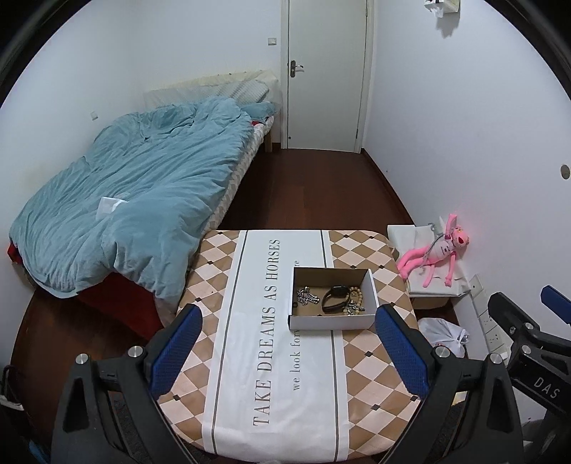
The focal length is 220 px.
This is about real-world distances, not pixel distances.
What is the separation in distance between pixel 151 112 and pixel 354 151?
7.255 ft

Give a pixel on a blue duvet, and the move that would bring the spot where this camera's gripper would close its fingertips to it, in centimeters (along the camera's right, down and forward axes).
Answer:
(135, 200), offset (-41.0, -14.9, 35.4)

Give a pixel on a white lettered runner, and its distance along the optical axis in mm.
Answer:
(271, 338), 420 mm

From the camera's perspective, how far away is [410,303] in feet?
1.538

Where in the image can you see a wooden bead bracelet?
[357,297]

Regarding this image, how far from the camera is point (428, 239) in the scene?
37.62 inches

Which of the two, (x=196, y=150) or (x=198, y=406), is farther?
(x=196, y=150)

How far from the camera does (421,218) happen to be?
3.865ft

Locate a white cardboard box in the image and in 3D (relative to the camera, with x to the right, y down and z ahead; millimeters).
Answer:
[329,322], at (84, 156, 403)

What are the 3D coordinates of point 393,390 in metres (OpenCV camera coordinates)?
(0.207, 0.289, 0.319)

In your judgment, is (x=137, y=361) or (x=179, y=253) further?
(x=179, y=253)

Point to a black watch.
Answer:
(335, 296)

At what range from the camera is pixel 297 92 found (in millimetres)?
1871

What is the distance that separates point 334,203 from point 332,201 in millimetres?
26

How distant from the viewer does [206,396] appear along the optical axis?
0.319 meters

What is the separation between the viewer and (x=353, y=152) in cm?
232.6

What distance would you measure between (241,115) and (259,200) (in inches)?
25.31

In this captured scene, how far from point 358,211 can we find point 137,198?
1368 mm

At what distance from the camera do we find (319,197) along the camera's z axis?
1.615 meters

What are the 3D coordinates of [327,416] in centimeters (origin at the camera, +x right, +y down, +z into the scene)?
(7.3, 31.4, 30.0)

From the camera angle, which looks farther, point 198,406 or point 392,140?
point 392,140

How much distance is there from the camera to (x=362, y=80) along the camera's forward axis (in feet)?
5.584
